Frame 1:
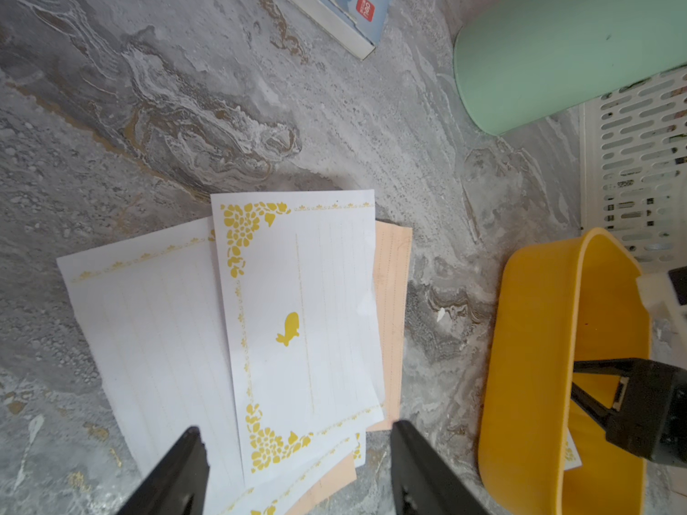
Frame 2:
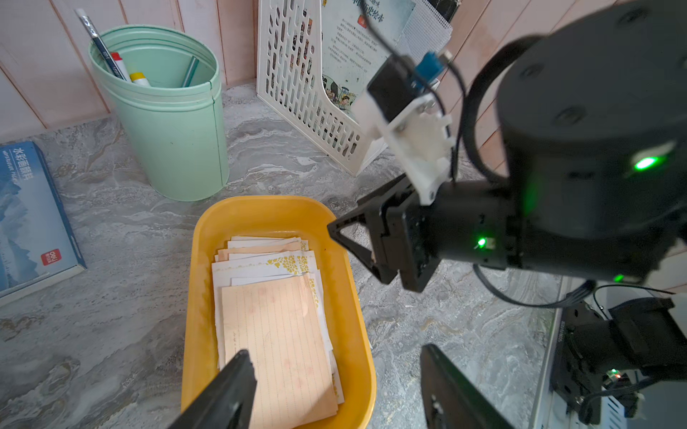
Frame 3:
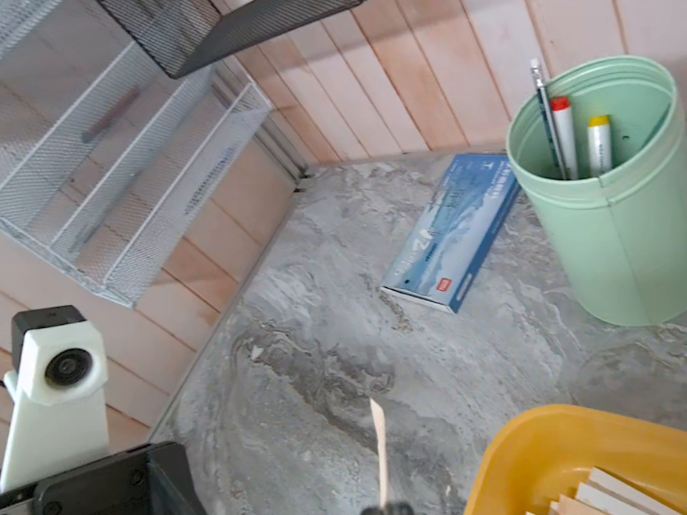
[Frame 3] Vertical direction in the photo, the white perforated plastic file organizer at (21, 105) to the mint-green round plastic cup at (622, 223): down.
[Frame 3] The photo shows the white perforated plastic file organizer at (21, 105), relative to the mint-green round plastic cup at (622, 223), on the left.
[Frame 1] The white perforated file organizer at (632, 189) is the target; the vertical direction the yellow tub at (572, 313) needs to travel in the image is up.
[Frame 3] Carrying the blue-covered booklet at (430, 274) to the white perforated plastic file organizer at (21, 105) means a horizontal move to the left in the frame.
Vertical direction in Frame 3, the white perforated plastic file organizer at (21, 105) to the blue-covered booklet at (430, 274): down.
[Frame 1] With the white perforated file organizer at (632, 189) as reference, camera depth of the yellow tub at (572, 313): closer.
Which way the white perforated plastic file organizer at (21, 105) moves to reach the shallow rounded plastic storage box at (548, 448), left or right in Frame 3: right.
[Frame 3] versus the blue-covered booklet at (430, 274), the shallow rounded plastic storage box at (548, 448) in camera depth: closer
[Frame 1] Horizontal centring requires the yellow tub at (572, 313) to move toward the left.
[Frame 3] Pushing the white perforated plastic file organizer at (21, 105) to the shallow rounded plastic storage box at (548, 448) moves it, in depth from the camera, closer
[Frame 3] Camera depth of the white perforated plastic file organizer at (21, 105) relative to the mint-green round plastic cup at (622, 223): farther.
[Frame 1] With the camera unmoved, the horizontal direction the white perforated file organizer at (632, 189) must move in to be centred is left.
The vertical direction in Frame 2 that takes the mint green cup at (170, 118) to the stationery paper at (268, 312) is down.
